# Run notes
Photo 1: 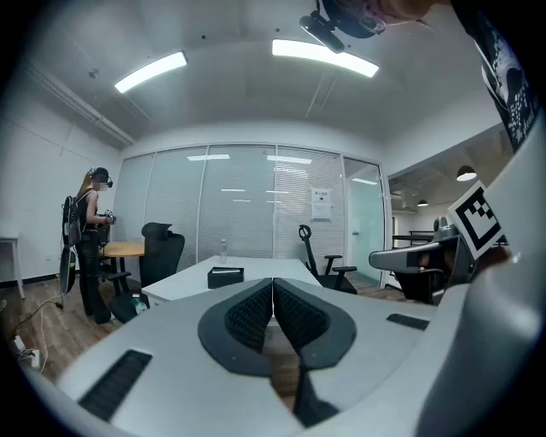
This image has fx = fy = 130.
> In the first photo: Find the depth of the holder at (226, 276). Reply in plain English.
Roughly 0.65 meters from the viewpoint.
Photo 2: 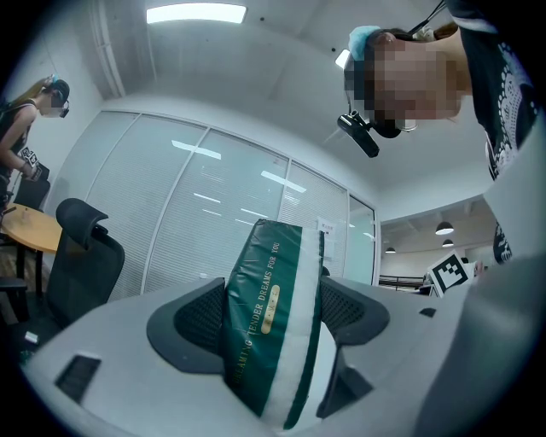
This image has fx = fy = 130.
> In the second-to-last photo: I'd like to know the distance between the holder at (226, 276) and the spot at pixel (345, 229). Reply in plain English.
It comes to 1.76 meters.
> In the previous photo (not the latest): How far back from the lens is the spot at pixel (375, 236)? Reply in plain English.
Maybe 1.83 meters.
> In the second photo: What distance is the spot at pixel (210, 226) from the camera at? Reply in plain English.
The spot at pixel (210, 226) sits about 1.08 meters away.
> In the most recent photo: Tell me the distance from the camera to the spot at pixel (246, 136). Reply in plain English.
Somewhere near 1.41 meters.
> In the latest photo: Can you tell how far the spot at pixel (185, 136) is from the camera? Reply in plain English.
I'd estimate 1.14 meters.
